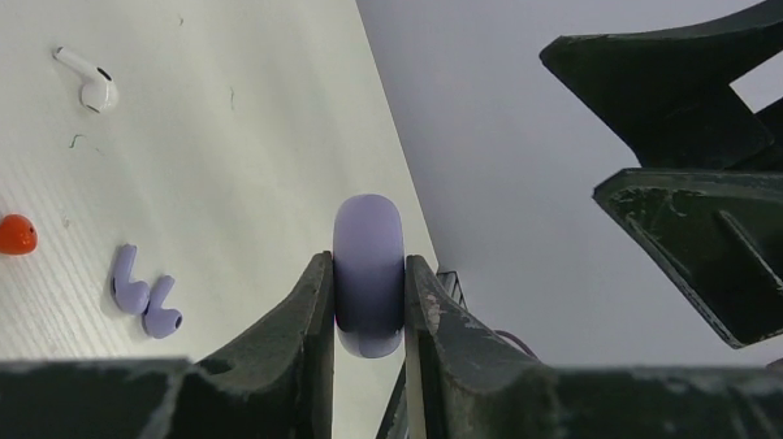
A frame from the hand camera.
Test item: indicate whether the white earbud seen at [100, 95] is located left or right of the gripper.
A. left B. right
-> A.
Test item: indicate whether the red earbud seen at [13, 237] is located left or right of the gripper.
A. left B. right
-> A.
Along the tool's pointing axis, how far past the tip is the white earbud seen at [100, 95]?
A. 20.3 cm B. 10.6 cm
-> B.
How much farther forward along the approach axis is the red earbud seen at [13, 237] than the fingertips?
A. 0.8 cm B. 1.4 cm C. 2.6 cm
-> C.
